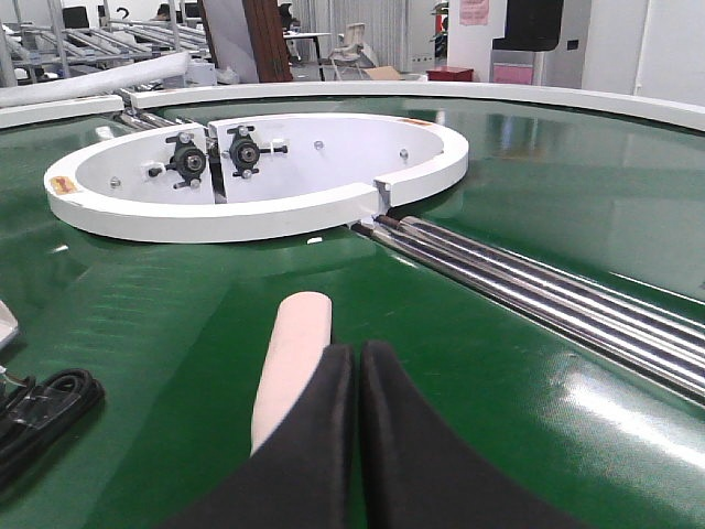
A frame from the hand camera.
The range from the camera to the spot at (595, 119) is 48.1 in.
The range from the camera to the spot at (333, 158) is 45.2 in.
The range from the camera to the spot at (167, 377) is 16.1 in.
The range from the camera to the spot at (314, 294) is 15.4 in.
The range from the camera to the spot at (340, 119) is 44.7 in.
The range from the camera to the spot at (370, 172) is 43.9 in.
